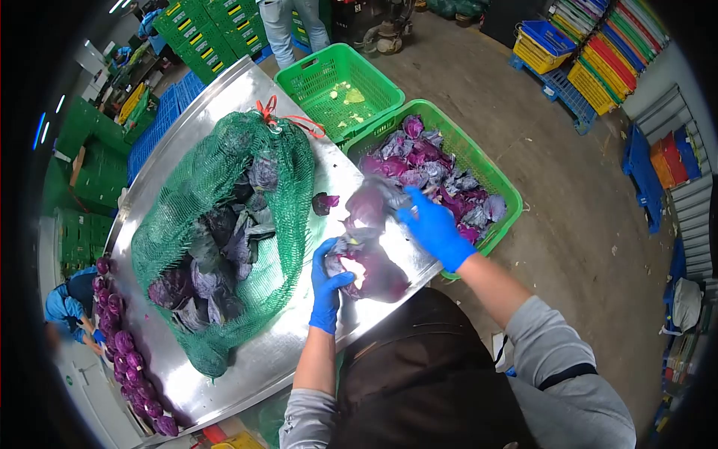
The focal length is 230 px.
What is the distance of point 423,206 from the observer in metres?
0.41

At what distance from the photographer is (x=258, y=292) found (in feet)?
1.64

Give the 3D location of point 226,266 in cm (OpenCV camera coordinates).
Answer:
(-39.4, 10.4, 49.8)

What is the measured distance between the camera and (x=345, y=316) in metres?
0.53

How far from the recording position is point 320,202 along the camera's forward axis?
0.56 metres

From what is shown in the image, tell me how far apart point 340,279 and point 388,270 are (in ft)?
0.33

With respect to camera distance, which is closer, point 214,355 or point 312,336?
point 312,336

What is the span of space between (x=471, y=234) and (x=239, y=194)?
799 mm

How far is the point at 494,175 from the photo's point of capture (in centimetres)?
80.8

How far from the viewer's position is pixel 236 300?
0.47 meters

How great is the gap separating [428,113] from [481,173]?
0.34 m

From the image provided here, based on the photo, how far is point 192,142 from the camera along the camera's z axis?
63.4 centimetres

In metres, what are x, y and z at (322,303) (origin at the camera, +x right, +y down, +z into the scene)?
(-0.105, 0.144, 0.407)

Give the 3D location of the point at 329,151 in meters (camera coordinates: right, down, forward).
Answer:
(-0.133, -0.204, 0.592)

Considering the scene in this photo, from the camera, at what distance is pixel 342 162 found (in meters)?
0.58

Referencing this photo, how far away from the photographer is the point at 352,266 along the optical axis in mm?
411

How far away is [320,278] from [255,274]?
239 mm

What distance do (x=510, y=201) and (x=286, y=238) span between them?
0.83 m

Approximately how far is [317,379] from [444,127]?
954mm
